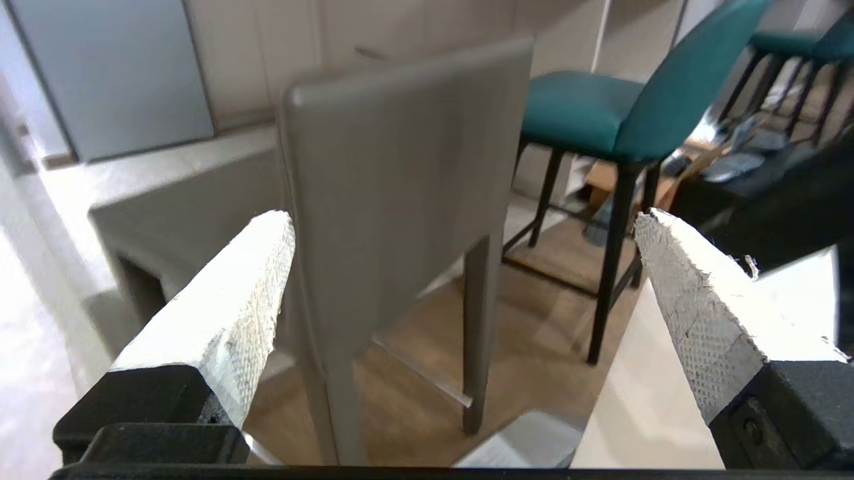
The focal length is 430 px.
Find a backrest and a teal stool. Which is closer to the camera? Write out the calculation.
Backrest: at (689, 77), depth ≈ 73.0 cm
Teal stool: at (609, 119), depth ≈ 83.2 cm
Comparison: 73.0 < 83.2
Closer: backrest
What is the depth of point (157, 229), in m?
0.53
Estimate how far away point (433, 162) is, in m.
0.39
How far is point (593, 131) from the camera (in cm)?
84.9
